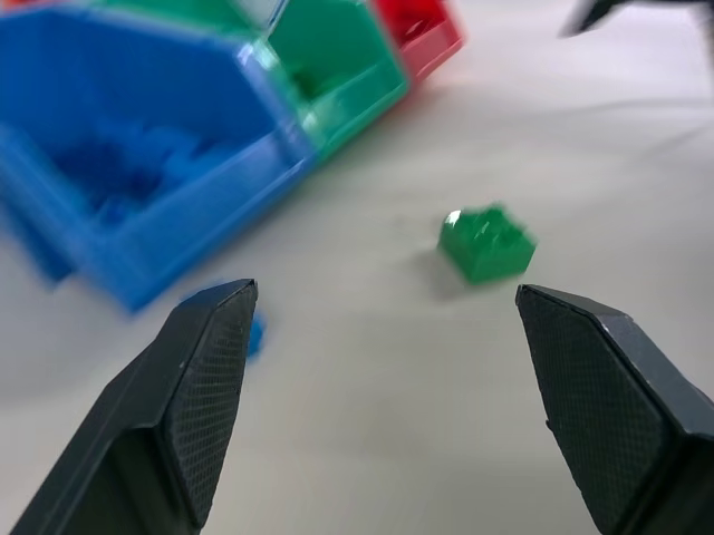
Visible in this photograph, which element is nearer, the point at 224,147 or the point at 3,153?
the point at 3,153

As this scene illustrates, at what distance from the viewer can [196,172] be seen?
0.21m

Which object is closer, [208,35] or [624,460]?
[624,460]

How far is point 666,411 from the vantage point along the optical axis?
0.194 feet

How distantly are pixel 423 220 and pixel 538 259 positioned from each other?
63 mm

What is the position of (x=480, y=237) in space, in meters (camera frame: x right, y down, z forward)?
(0.057, -0.015, 0.203)

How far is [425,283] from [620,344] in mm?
141

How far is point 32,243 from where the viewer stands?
164mm

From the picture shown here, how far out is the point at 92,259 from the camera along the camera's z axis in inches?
5.90

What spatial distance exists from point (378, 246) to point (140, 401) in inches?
6.89

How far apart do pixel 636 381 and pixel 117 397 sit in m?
0.07

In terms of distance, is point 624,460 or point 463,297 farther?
point 463,297

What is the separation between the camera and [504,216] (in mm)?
215

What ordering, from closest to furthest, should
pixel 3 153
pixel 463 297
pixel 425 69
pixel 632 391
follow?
pixel 632 391 → pixel 3 153 → pixel 463 297 → pixel 425 69

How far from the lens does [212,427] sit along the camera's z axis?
72mm

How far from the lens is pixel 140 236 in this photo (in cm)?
16.0

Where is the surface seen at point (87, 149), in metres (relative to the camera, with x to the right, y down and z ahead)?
(-0.162, -0.072, 0.262)

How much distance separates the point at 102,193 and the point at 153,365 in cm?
21.7

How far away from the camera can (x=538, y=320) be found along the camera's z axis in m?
0.09

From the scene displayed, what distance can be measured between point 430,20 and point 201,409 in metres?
0.39

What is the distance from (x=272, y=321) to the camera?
0.19 meters

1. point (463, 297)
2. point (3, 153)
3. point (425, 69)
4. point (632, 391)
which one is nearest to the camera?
point (632, 391)

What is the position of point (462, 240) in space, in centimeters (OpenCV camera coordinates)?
(4.9, -1.4, 20.4)
